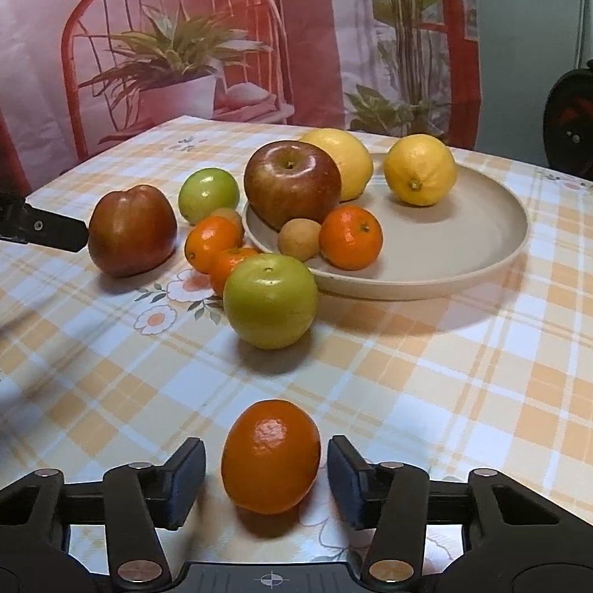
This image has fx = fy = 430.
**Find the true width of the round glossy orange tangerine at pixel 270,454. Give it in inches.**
1.2 inches

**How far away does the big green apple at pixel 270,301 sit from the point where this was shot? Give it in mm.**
192 millimeters

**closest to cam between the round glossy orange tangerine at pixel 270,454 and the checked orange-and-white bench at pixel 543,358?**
the round glossy orange tangerine

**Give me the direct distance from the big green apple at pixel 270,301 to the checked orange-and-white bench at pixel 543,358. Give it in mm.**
142 millimeters

